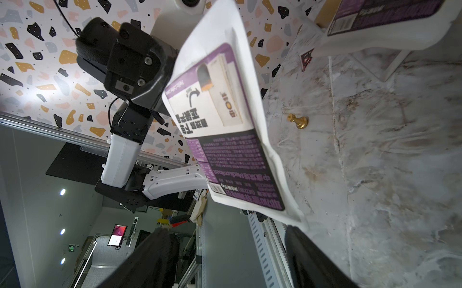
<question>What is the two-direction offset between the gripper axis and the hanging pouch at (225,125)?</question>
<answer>You'd move 0.1 in to the left and 1.9 in up.</answer>
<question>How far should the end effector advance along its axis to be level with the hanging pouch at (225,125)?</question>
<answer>The hanging pouch at (225,125): 1.6 in.</answer>
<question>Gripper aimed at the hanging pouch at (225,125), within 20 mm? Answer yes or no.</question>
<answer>No.</answer>
